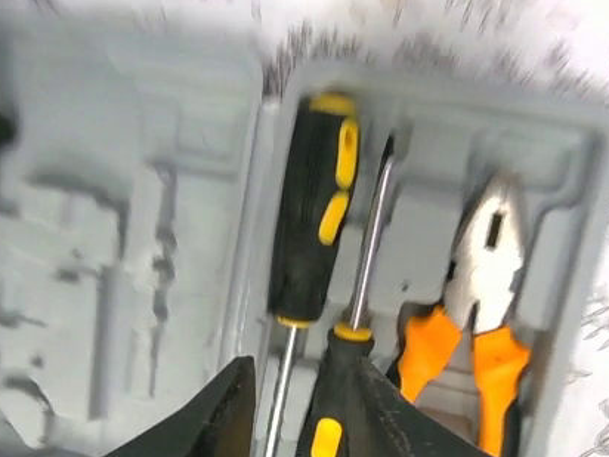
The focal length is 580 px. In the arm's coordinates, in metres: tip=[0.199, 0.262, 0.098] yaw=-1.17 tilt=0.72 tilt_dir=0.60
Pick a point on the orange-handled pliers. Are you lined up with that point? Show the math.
Orange-handled pliers: pixel (490, 244)
Where the gripper would land if lowered straight down: (336, 311)
Gap right in the picture ≈ 0.056 m
Gap up in the picture ≈ 0.028 m
Picture right, in the arm's axes = (cos(yaw), sin(yaw)) = (cos(-1.17), sin(-1.17)) = (0.390, -0.921)
Picture up, in the arm's axes = (-sin(yaw), cos(yaw)) = (0.921, 0.390)
Move = gap right × picture right + gap up × picture up = 0.056 × (0.390, -0.921) + 0.028 × (0.921, 0.390) = (0.048, -0.041) m
New position = tip + move = (0.199, 0.262) + (0.048, -0.041) = (0.247, 0.221) m
Length of the move = √(0.048² + (-0.041)²) = 0.063 m
Lined up (within 0.02 m)? 0.063 ≥ 0.02, so no
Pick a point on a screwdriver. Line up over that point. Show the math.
Screwdriver: pixel (324, 141)
Where the gripper would land if lowered straight down: (336, 311)
Gap right in the picture ≈ -0.003 m
Gap up in the picture ≈ 0.064 m
Picture right, in the arm's axes = (cos(yaw), sin(yaw)) = (cos(-1.17), sin(-1.17)) = (0.390, -0.921)
Picture up, in the arm's axes = (-sin(yaw), cos(yaw)) = (0.921, 0.390)
Move = gap right × picture right + gap up × picture up = -0.003 × (0.390, -0.921) + 0.064 × (0.921, 0.390) = (0.058, 0.028) m
New position = tip + move = (0.199, 0.262) + (0.058, 0.028) = (0.257, 0.290) m
Length of the move = √(0.058² + 0.028²) = 0.064 m
Lined up before moving (within 0.02 m)? 0.064 ≥ 0.02, so no
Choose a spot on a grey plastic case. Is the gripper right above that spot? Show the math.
Grey plastic case: pixel (101, 269)
Where the gripper would land if lowered straight down: (336, 311)
Gap right in the picture ≈ -0.098 m
Gap up in the picture ≈ 0.015 m
Picture right, in the arm's axes = (cos(yaw), sin(yaw)) = (cos(-1.17), sin(-1.17)) = (0.390, -0.921)
Picture up, in the arm's axes = (-sin(yaw), cos(yaw)) = (0.921, 0.390)
Move = gap right × picture right + gap up × picture up = -0.098 × (0.390, -0.921) + 0.015 × (0.921, 0.390) = (-0.024, 0.096) m
New position = tip + move = (0.199, 0.262) + (-0.024, 0.096) = (0.175, 0.358) m
Length of the move = √((-0.024)² + 0.096²) = 0.099 m
Lined up (within 0.02 m)? 0.099 ≥ 0.02, so no
